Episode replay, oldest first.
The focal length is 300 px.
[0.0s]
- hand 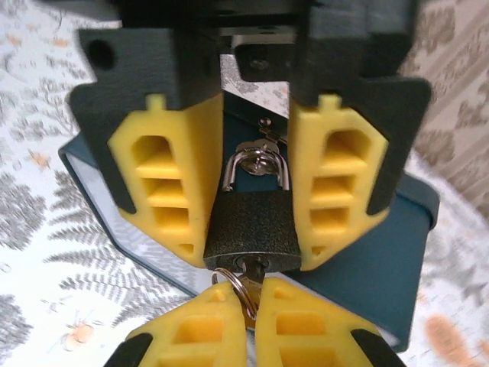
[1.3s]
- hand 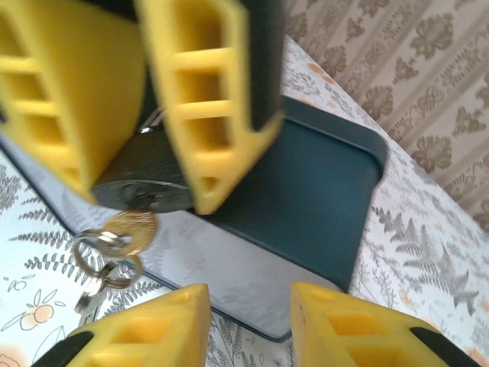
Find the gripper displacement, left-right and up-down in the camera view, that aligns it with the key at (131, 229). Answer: Roughly 3.2 cm left and 2.7 cm up.
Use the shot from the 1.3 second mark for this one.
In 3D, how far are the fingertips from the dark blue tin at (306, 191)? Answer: 4.3 cm away.
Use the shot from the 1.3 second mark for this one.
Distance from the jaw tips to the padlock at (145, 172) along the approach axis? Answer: 0.8 cm forward.
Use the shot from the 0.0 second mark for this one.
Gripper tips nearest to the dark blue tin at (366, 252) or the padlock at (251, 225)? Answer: Looks like the padlock.
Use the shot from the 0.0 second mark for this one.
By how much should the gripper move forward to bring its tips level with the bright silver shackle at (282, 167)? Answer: Looks like 4.8 cm.
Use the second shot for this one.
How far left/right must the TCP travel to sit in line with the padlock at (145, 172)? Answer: About 3.0 cm left, I think.
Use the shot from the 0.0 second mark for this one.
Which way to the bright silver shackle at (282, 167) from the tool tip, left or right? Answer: I'd say right.
